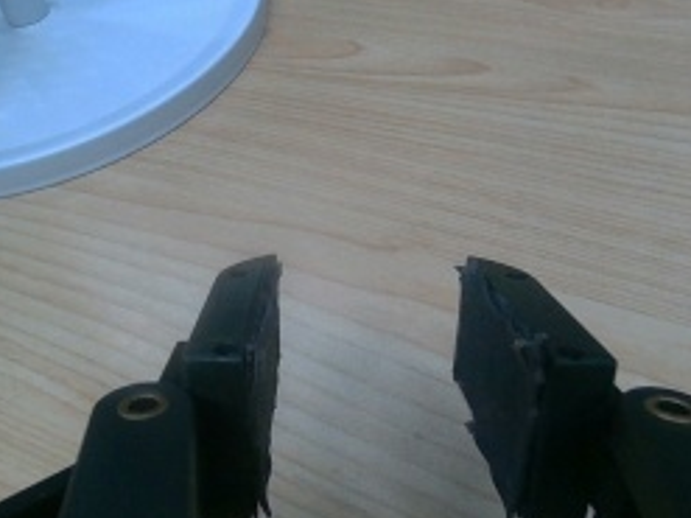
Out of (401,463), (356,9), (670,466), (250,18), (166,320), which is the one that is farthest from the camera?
(356,9)

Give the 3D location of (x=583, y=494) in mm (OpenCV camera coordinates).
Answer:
(30, 30, 78)

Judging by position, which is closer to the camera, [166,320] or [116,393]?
[116,393]

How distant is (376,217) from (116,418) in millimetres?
133

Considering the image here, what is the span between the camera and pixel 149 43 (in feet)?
0.791

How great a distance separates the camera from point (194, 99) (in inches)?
8.85

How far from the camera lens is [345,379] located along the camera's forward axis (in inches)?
6.16

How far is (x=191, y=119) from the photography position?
0.744 ft

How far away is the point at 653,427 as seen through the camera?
68 millimetres

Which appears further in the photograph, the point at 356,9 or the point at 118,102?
the point at 356,9

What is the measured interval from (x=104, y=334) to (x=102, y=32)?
14.5cm

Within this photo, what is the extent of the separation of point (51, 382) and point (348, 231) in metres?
0.095

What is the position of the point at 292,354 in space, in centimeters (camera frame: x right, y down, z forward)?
(-1.4, 2.6, 16.2)

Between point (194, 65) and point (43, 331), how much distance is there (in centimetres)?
11.4

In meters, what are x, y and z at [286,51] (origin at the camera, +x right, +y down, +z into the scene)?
(-0.024, -0.084, 0.250)

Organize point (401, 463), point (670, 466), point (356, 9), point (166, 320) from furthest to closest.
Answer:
point (356, 9), point (166, 320), point (401, 463), point (670, 466)

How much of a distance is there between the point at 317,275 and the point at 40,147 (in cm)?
11.0

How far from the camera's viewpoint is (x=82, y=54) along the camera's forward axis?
0.790ft

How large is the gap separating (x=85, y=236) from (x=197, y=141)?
5.3cm

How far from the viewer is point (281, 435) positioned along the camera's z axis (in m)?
0.148

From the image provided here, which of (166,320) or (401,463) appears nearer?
(401,463)

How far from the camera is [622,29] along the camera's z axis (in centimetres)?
24.4

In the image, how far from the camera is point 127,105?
21.6 cm
